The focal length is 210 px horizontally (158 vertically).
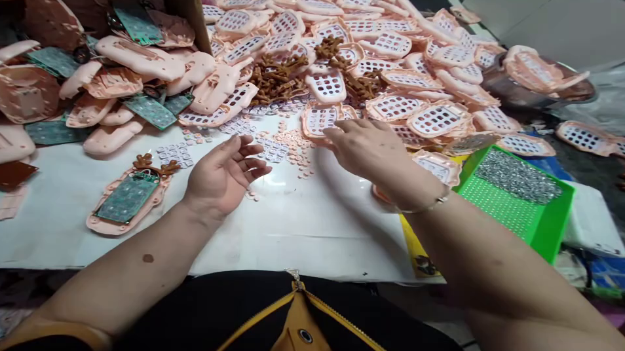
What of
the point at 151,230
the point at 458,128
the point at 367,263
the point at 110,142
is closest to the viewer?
the point at 151,230

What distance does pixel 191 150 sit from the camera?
11.32 inches

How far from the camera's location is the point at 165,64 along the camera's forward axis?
23.4cm

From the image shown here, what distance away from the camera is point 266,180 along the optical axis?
312 millimetres

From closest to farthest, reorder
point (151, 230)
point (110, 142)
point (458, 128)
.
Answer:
point (151, 230)
point (110, 142)
point (458, 128)

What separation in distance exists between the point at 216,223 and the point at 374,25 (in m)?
0.525

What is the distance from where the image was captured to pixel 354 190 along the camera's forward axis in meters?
0.361

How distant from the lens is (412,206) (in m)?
0.270

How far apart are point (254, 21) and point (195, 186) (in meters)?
0.403

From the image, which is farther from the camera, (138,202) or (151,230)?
(138,202)

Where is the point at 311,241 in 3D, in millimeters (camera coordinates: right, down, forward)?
(-6, 115, 308)

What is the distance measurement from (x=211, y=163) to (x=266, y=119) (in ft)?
0.645

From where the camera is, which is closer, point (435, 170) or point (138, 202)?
point (138, 202)

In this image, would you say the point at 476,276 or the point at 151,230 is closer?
the point at 151,230

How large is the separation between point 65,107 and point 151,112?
0.126 meters

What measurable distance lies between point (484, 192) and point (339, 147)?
0.257 meters

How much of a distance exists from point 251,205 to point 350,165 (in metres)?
0.157

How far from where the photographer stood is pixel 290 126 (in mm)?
359

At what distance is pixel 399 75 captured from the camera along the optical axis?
1.356 feet

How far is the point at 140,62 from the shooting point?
0.212 metres

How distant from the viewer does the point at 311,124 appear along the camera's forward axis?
1.190ft

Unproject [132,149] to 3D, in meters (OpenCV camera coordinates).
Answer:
(-0.271, -0.050, 0.260)

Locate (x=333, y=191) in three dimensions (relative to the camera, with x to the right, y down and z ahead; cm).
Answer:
(2.9, 3.1, 34.7)
